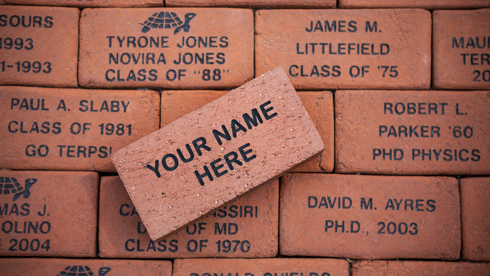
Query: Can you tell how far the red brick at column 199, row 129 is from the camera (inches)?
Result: It's about 13.7 inches away.
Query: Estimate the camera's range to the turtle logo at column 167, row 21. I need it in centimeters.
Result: I'd estimate 38.6 centimeters.
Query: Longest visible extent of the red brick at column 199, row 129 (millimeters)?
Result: Looks like 200 millimeters.
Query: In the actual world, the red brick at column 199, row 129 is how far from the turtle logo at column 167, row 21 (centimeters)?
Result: approx 13.8 centimeters
